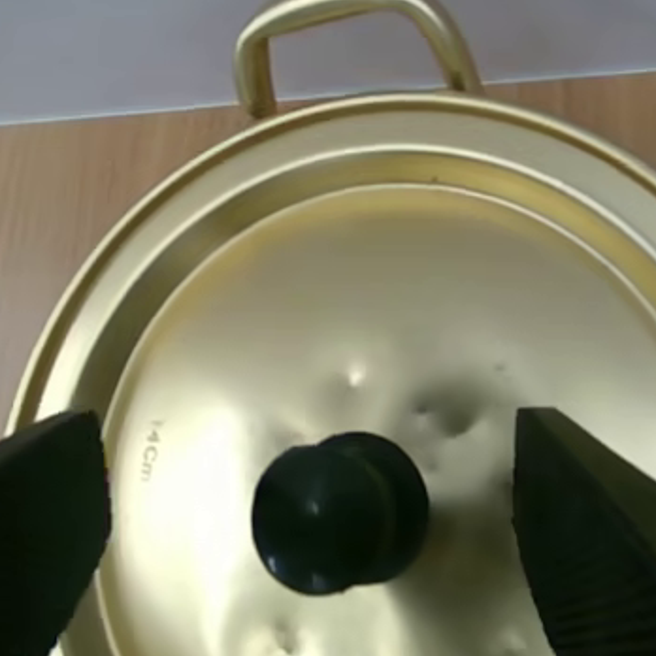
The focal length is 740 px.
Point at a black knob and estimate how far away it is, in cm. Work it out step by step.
Pixel: (336, 513)
Edges: (323, 442), (356, 585)
Size in pixels = √((356 - 323)² + (585 - 442)²) = 147 px
Real size ≈ 2.3 cm
Distance = focal length × real size / size in pixels = 740 × 2.3 / 147 = 11.6 cm
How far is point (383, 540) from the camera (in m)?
0.122
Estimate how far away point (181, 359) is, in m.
0.165
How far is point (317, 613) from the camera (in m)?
0.141
